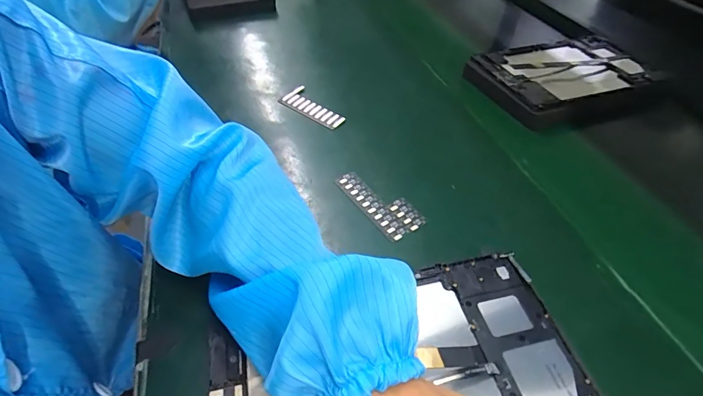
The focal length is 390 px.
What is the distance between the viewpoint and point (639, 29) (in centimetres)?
76.1

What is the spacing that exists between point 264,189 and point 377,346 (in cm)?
12.9

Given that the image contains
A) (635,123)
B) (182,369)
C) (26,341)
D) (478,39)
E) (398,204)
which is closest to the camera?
(26,341)

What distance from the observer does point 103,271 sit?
305 millimetres

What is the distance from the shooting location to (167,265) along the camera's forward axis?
30.3 cm

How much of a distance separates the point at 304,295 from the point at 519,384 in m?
0.16

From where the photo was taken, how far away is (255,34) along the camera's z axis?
3.494ft

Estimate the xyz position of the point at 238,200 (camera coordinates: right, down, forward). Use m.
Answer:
(-0.074, 0.001, 0.256)

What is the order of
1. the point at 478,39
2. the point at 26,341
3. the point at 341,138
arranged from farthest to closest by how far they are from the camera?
the point at 341,138 → the point at 478,39 → the point at 26,341

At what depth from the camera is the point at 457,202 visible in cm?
68.1

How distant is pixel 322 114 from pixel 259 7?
363 mm

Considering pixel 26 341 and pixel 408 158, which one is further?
pixel 408 158

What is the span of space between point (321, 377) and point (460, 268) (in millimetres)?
159

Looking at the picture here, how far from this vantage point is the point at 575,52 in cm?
60.4

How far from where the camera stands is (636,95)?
1.734 feet

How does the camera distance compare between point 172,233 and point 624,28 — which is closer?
point 172,233

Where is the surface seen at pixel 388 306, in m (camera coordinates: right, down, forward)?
(0.020, 0.058, 0.211)

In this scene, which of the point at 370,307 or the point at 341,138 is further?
the point at 341,138

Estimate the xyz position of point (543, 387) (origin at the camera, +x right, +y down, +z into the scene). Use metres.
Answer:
(0.123, 0.121, 0.251)

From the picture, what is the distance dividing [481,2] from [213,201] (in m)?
0.81

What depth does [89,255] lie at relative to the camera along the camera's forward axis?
28.6cm

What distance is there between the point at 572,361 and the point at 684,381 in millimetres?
94

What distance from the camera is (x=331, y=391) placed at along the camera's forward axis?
190mm
